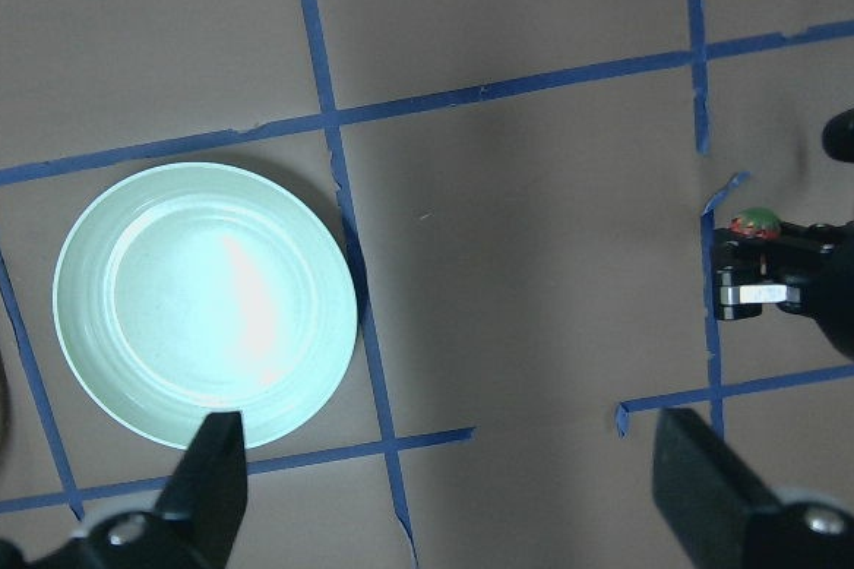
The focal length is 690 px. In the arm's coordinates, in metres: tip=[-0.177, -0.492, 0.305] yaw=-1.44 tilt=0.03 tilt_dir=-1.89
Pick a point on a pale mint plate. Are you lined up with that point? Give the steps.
Pale mint plate: at (203, 294)
Where the gripper would land: (412, 219)
Error right in the picture ~ -0.141 m
Error up in the picture ~ -0.048 m
Picture right, in the arm's axes = (cos(yaw), sin(yaw)) = (cos(-1.44), sin(-1.44)) = (0.130, -0.991)
Picture up, in the arm's axes = (-sin(yaw), cos(yaw)) = (0.991, 0.130)
Move = error right * picture right + error up * picture up = -0.141 * (0.130, -0.991) + (-0.048) * (0.991, 0.130) = (-0.066, 0.133) m
New position = tip + move = (-0.177, -0.492) + (-0.066, 0.133) = (-0.243, -0.359) m
Distance to move = sqrt((-0.066)**2 + 0.133**2) = 0.148 m
Lined up (within 0.02 m)? 0.148 >= 0.02, so no
